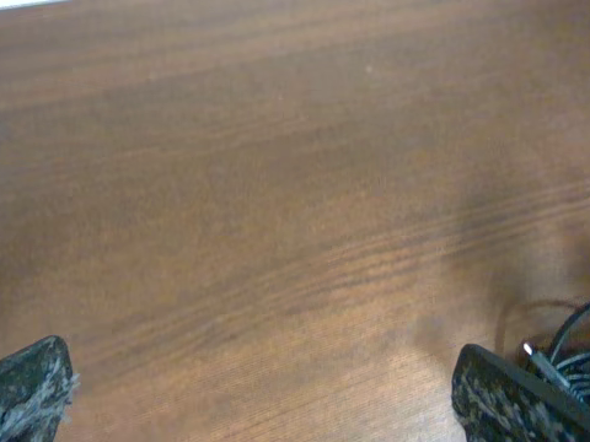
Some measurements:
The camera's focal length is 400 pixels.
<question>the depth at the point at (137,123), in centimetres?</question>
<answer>about 38.0 cm</answer>
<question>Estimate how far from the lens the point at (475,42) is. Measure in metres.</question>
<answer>about 0.503 m</answer>
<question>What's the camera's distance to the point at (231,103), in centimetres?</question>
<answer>about 40.6 cm</answer>
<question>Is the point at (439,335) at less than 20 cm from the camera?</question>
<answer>nope</answer>
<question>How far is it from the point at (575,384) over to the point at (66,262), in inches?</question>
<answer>about 15.8 in</answer>
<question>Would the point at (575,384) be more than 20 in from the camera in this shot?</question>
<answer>nope</answer>
